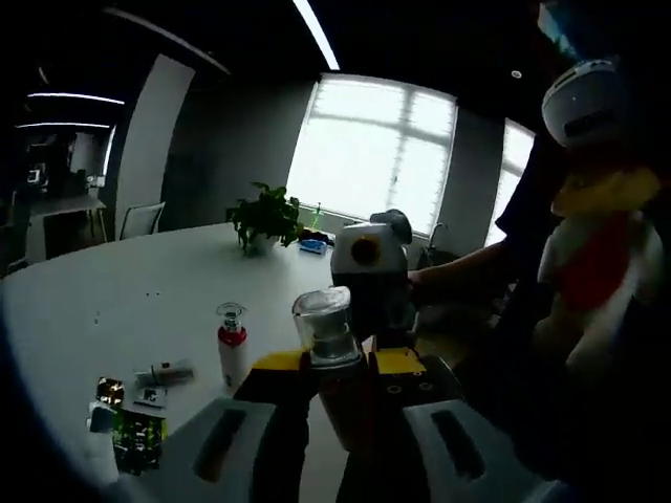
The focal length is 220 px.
In this photo, of the surface at (206, 250) and the surface at (327, 231), the one closer to the camera is the surface at (206, 250).
The camera is separated from the surface at (415, 205) by 2.343 meters.
Seen from the camera, of the surface at (150, 255) and the surface at (201, 407) the further one is the surface at (150, 255).
The picture puts the surface at (353, 363) at a depth of 0.095 meters.
Seen from the camera, the surface at (281, 113) lies at a depth of 2.363 meters.
From the surface at (201, 407) to the surface at (415, 205) it is 2.484 meters.
